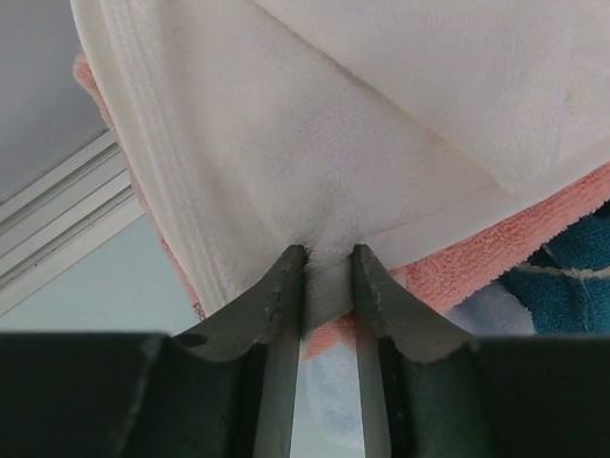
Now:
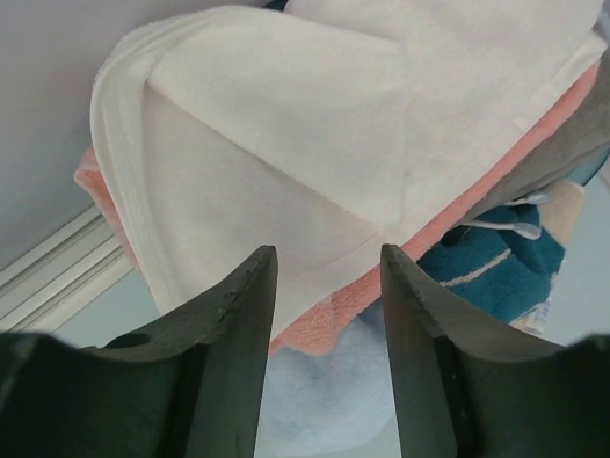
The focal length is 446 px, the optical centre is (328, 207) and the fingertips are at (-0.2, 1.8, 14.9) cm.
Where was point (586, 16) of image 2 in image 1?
out of view
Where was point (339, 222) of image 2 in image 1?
[439, 163]
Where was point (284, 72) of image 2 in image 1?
out of view
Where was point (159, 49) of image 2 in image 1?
out of view
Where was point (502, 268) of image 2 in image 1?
out of view
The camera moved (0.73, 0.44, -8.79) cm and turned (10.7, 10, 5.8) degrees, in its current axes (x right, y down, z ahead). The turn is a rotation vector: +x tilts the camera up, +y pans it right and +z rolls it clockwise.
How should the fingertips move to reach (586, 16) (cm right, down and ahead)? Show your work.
In image 1: out of view, so can't triangulate
Estimated depth ≈ 29.2 cm
Right of the camera ≈ 17.4 cm
Down from the camera ≈ -12.9 cm
Offset = (right, down, depth) - fingertips = (17.4, -12.9, 29.2) - (-0.2, 1.8, 14.9) = (17.6, -14.7, 14.3) cm
Would the fingertips close on that exact spot? no
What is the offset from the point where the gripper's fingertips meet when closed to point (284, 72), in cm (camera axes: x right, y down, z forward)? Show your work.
In image 1: out of view, so can't triangulate
Estimated depth ≈ 25.8 cm
Right of the camera = (x - centre x) * depth / focal length = (284 - 328) * 25.8 / 446 = -2.5 cm
Down from the camera = (y - centre y) * depth / focal length = (72 - 207) * 25.8 / 446 = -7.8 cm
Offset = (right, down, depth) - fingertips = (-2.5, -7.8, 25.8) - (-0.2, 1.8, 14.9) = (-2.3, -9.6, 10.9) cm
Would the fingertips close on that exact spot? no
